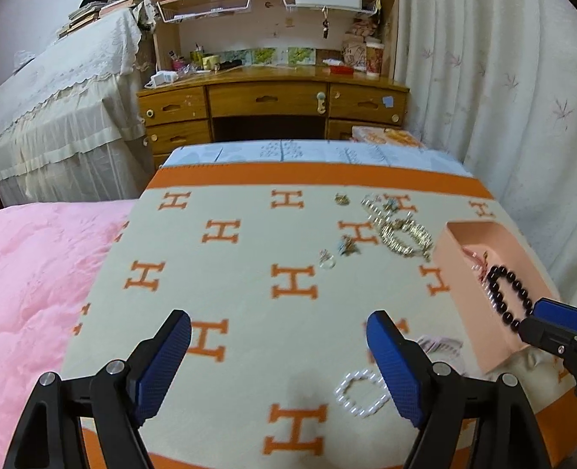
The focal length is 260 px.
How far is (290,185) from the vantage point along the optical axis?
0.408 m

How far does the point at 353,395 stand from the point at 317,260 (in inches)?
5.98

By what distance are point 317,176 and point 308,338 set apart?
0.281m

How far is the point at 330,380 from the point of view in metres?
0.193

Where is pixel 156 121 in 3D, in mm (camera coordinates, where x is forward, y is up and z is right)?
(1015, 522, -591)

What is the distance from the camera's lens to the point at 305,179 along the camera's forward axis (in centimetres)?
42.2

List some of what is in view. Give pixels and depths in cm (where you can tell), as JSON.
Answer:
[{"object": "blanket", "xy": [235, 289], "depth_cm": 26.3}, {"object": "pearl bracelet", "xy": [361, 394]}, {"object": "ring", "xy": [327, 260]}]

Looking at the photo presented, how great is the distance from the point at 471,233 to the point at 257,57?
1474 millimetres

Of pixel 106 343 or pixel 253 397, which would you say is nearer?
pixel 253 397

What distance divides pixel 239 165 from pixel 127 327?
33.2 centimetres

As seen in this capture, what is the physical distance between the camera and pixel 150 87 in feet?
3.112

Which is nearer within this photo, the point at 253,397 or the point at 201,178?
the point at 253,397

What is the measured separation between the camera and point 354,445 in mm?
150

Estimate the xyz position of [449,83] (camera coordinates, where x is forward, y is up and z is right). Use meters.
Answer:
(0.694, 0.540, 0.578)

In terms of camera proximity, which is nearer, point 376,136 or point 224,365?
point 224,365

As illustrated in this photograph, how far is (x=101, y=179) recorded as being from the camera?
1088mm

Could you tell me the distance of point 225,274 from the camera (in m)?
0.277

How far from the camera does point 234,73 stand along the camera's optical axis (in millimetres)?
1017
